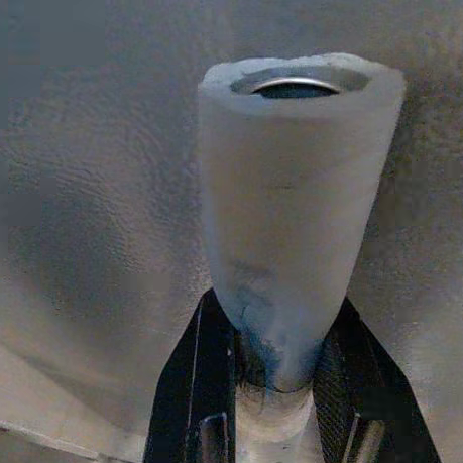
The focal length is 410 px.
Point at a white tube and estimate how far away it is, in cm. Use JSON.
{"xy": [291, 166], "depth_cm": 5.4}
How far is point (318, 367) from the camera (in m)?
0.082
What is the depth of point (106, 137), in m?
0.084
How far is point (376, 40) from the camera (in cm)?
6.1
